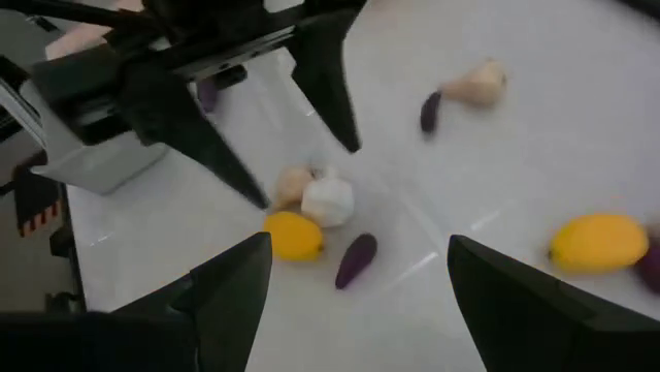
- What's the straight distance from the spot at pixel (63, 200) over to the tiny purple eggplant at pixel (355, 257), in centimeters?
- Approximately 43.3 cm.
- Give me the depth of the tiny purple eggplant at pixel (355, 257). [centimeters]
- Estimated at 32.1 cm.
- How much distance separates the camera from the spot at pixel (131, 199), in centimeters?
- 44.2 cm from the camera.
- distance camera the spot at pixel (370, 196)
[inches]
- Looks like 14.3 in.
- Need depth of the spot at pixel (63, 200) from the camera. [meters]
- Its depth is about 0.470 m.
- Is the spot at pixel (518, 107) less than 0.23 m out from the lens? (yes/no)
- no
